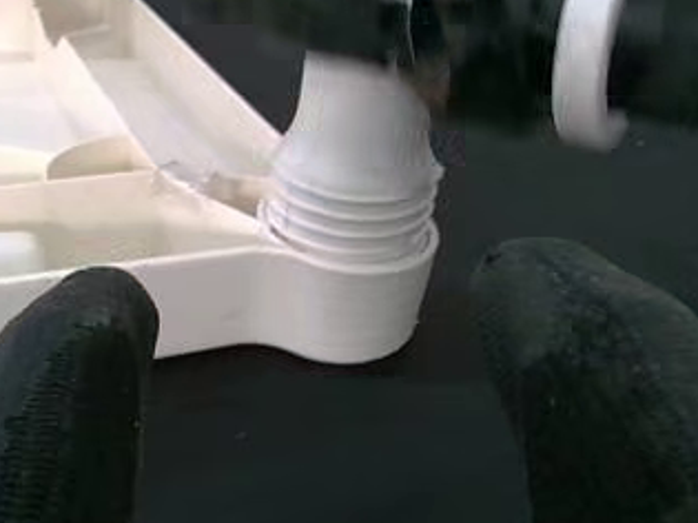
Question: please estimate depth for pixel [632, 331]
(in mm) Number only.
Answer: 77

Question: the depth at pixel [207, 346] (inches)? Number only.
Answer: 10.9

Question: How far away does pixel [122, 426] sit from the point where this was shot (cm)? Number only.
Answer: 8.1

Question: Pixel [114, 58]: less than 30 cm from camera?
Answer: no

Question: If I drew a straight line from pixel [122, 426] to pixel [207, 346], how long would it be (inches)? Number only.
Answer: 7.8

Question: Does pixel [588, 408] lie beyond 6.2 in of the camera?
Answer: no

